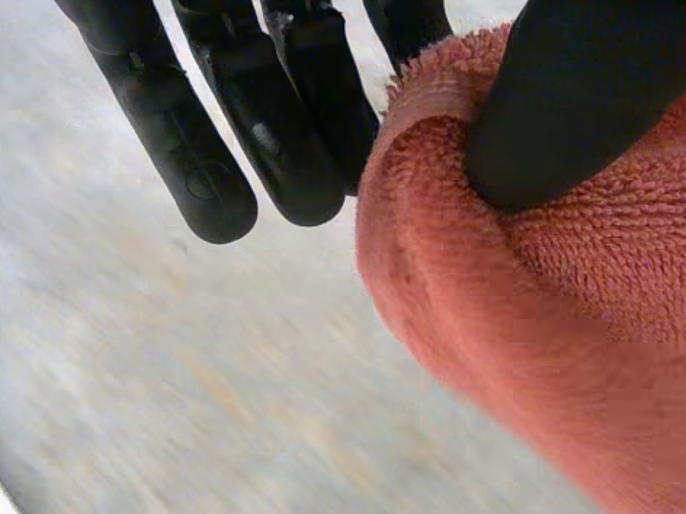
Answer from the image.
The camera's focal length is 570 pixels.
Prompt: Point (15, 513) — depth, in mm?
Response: 596 millimetres

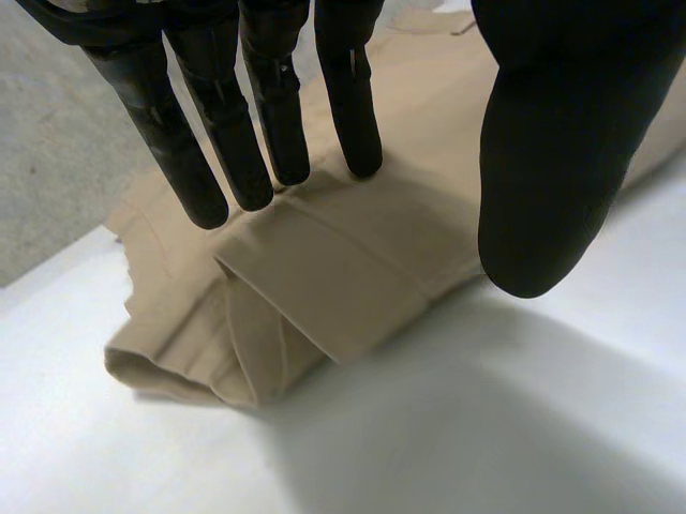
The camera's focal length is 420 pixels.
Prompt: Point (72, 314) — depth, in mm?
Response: 320 millimetres

